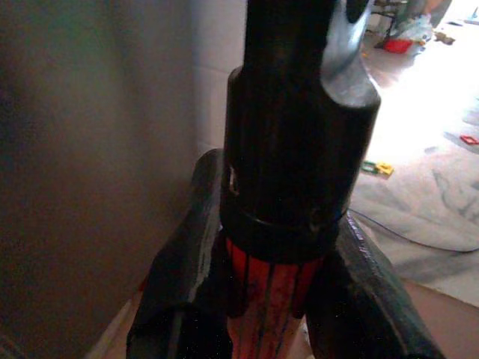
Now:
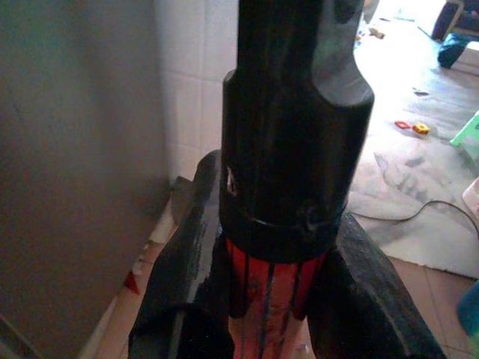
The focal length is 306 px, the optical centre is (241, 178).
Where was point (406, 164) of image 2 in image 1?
[471, 185]
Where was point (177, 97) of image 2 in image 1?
[212, 94]
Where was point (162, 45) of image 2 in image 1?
[199, 37]
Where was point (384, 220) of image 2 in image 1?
[440, 249]
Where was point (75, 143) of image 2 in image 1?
[87, 134]
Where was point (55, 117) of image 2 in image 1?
[65, 104]
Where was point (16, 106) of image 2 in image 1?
[16, 87]
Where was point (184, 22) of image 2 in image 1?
[223, 10]
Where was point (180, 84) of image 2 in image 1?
[216, 80]
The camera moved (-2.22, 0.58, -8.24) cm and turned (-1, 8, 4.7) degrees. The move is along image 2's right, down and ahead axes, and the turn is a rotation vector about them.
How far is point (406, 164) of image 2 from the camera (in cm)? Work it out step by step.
In image 1: (471, 185)
Lens distortion: small
With the camera's turn undone = (471, 185) rotated by (1, -8, -4.7) degrees = (410, 164)
Disparity in x = 410 - 406 = 4 px, too small to triangulate
Depth by eye ≈ 141.1 cm
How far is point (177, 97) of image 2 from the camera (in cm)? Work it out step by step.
In image 1: (212, 94)
Lens distortion: small
With the camera's turn undone = (212, 94) rotated by (1, -8, -4.7) degrees = (161, 91)
Disparity in x = 161 - 177 = -16 px
Pixels from centre = 161 - 241 = -80 px
Depth = (focal length * move right - pixels from centre * move ahead) / disparity = (306 * (-2.22) - (-80) * (-8.24)) / (-16) = (-679.32 - 659.2) / (-16) = -1338.52 / (-16) = 83.7 cm
